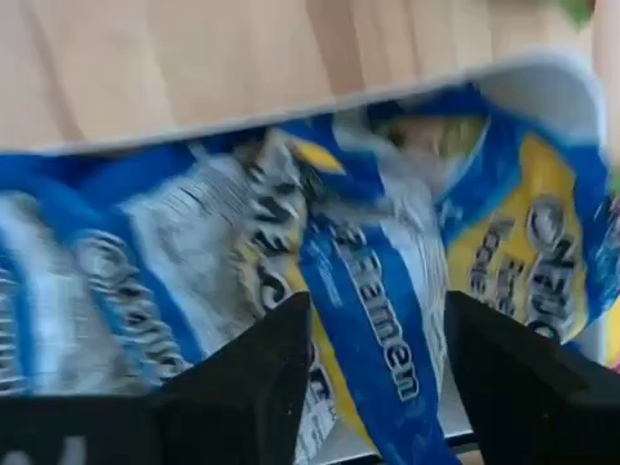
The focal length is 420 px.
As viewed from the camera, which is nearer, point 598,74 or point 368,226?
point 368,226

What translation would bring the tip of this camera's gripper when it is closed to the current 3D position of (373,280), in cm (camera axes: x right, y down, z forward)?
(-0.1, -0.6, 0.8)

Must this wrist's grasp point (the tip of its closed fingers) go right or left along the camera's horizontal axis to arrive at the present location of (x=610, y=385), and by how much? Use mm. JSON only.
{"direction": "right", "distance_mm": 24}

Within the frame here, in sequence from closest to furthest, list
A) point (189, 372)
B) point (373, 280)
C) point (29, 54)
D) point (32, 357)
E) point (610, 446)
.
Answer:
point (610, 446), point (189, 372), point (373, 280), point (32, 357), point (29, 54)

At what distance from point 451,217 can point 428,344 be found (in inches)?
1.89

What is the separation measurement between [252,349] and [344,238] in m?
0.051

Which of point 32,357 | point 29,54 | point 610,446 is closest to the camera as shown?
point 610,446

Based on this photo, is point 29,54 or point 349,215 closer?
point 349,215

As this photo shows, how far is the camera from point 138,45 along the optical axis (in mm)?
195

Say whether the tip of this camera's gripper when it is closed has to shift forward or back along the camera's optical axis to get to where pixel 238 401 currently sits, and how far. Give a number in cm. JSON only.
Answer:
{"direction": "back", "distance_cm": 5.1}

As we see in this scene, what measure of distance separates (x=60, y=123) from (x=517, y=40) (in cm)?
22.2

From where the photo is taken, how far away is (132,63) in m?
0.197

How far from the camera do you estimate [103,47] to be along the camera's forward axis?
195mm

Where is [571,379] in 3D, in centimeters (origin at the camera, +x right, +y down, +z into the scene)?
(3.9, 2.2, 5.9)

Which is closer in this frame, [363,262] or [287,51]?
[363,262]

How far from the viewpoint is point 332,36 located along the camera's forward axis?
0.195 meters

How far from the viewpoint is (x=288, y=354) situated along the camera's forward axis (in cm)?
7.8

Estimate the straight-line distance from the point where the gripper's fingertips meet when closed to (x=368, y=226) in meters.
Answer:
0.024

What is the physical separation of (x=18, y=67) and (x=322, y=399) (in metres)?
0.197

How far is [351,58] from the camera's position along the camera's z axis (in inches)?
7.78

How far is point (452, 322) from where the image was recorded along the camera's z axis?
0.097 m

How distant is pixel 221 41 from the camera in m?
0.195

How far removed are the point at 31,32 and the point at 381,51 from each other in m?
0.157

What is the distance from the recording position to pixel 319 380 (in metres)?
0.123

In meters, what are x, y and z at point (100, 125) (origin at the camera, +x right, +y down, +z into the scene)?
(-0.098, -0.050, 0.204)

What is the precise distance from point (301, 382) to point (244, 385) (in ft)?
0.102

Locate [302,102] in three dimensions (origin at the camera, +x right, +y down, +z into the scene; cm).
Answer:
(-0.3, -6.2, 20.2)
